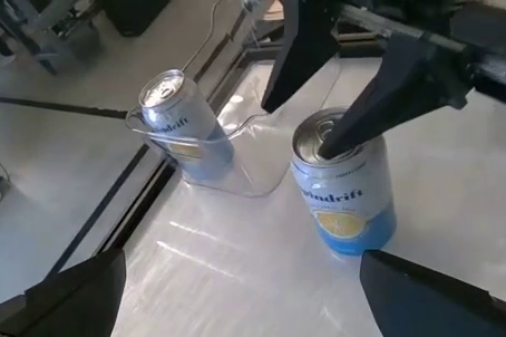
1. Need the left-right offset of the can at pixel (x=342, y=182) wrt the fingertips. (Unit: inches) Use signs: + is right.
2.9
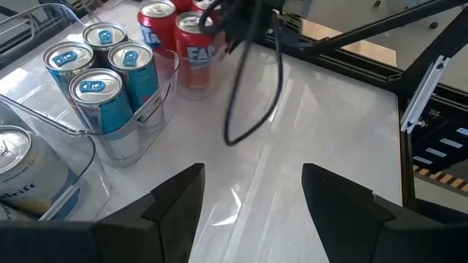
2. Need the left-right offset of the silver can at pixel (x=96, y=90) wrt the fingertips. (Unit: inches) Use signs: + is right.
-5.7
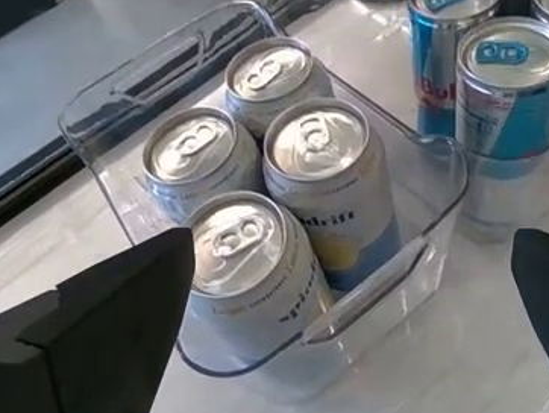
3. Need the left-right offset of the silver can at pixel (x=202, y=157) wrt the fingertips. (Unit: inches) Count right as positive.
-2.9
